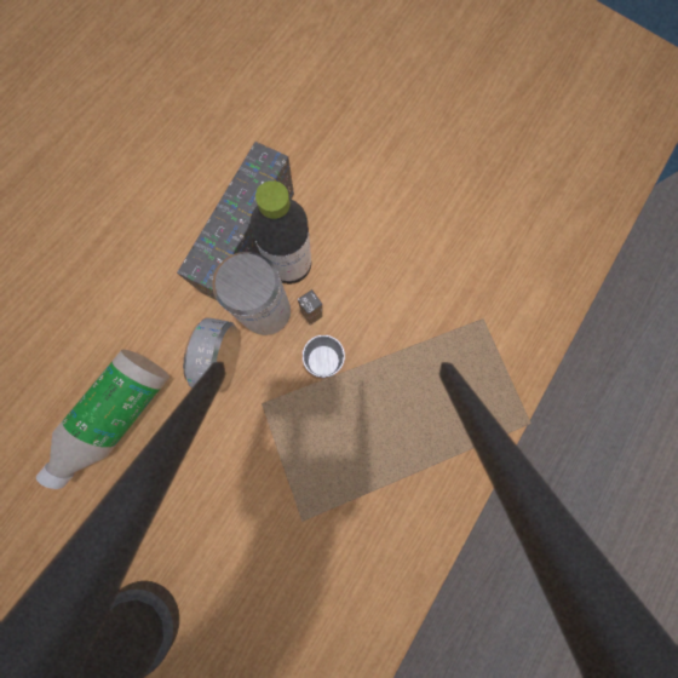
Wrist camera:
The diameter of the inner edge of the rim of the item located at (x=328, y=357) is 4.5cm.
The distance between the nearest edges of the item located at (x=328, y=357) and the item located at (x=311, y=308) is 2.7cm.
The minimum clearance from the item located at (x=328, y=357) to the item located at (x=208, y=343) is 8.7cm.
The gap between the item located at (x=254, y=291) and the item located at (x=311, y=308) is 1.4cm.
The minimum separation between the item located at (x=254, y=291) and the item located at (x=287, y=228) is 1.2cm.
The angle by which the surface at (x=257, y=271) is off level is 0 degrees.
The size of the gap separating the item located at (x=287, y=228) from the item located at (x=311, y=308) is 3.8cm.
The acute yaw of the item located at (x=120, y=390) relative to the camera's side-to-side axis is 55 degrees.
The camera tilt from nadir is 10 degrees.
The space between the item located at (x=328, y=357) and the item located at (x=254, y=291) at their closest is 4.5cm.
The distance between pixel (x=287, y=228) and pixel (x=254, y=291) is 7.0cm.
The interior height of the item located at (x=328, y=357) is 6.3cm.
